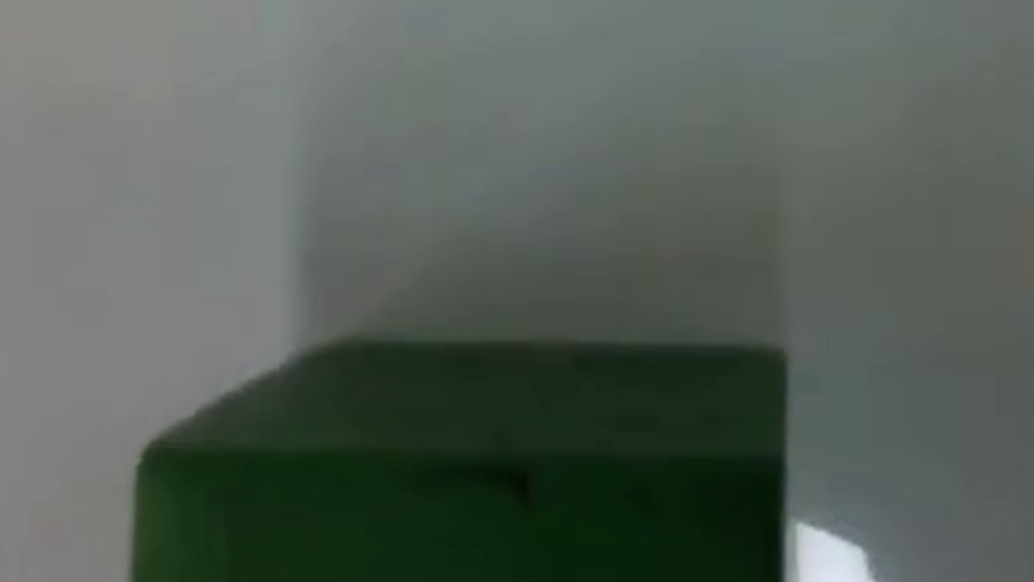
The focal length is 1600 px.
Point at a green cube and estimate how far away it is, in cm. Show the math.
Position in the image: (398, 525)
Edge pixels: (138, 526), (782, 526)
Size in the image = 782 - 138 = 644 px
Real size ≈ 4.9 cm
Distance from the camera = focal length * real size / size in the image = 1600 * 4.9 / 644 = 12.2 cm
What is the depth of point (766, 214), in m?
0.168
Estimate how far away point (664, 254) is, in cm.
16.9
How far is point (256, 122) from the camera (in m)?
0.173
